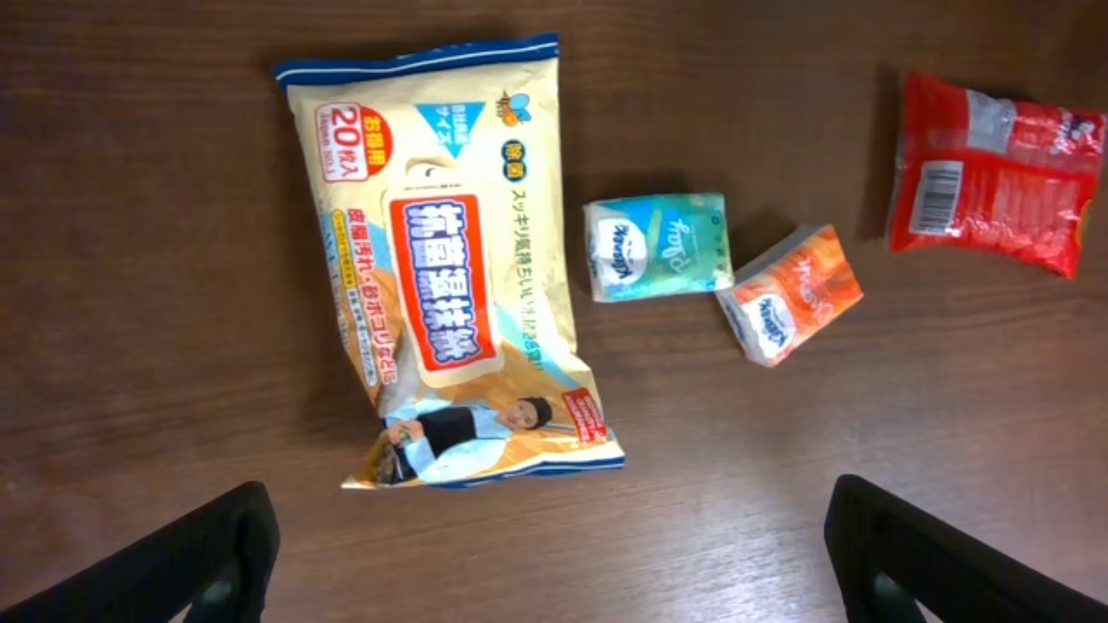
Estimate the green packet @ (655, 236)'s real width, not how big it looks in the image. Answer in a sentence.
The real width of the green packet @ (655, 236) is roughly 5.3 cm.

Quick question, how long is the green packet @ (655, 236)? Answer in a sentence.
Along its longest axis, the green packet @ (655, 236) measures 7.5 cm.

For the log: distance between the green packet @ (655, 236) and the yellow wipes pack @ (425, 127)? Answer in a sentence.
A straight line from the green packet @ (655, 236) to the yellow wipes pack @ (425, 127) would be 12.8 cm long.

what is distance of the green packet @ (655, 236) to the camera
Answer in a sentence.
From where the picture was taken, the green packet @ (655, 236) is about 29.9 cm away.

